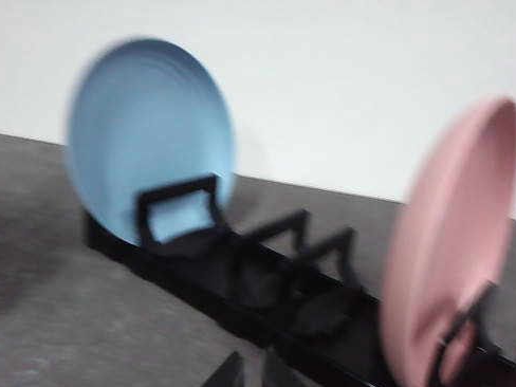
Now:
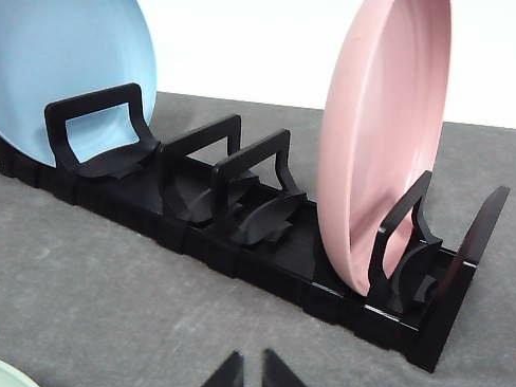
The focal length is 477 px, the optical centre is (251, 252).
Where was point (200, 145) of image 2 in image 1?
[269, 234]
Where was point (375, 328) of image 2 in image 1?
out of view
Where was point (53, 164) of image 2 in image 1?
[133, 242]
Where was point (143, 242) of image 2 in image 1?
[205, 322]
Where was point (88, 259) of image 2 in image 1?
[155, 335]
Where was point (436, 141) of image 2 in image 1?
[498, 252]
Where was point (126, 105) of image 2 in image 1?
[203, 191]
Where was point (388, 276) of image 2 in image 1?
[444, 385]
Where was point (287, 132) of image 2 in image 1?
[351, 231]
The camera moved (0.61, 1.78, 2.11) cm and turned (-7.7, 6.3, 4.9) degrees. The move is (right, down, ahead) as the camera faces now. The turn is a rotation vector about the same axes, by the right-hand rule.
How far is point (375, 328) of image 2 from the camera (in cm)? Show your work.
In image 1: out of view, so can't triangulate
Estimated depth: about 29.3 cm
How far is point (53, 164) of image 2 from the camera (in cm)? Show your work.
In image 1: (133, 242)
Lens distortion: small
With the camera's turn undone = (133, 242) rotated by (7.7, -6.3, -4.9) degrees = (71, 189)
Shift in y = 189 - 164 = 25 px
Pixels from centre = 189 - 252 = -63 px
Depth = (focal length * move down - pixels from centre * move ahead) / shift = (477 * 1.78 - (-63) * 2.11) / 25 = (849.06 - (-132.93)) / 25 = 981.99 / 25 = 39.3 cm
